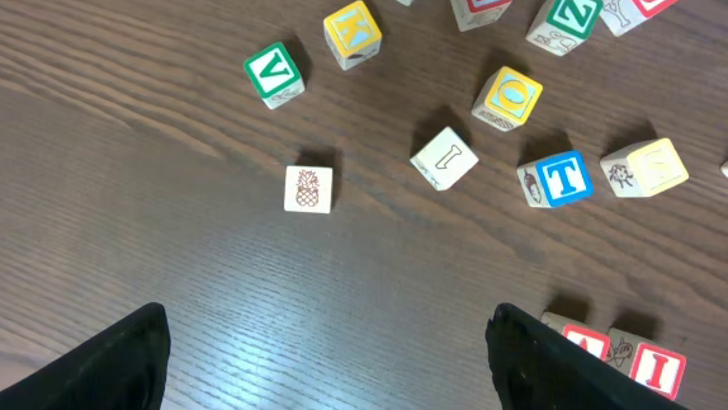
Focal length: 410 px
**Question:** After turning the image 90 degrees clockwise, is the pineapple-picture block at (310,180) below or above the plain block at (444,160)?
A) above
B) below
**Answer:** A) above

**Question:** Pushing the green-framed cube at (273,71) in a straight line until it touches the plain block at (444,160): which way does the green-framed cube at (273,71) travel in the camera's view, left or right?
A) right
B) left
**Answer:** A) right

